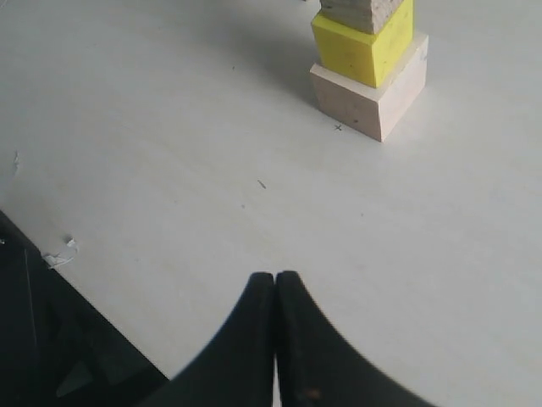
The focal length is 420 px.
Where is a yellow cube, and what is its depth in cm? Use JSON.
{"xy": [364, 57], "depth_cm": 35.1}
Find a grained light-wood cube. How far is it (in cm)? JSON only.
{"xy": [371, 110], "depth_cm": 40.1}
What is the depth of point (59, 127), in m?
0.593
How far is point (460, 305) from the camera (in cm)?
37.1
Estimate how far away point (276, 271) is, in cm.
42.9
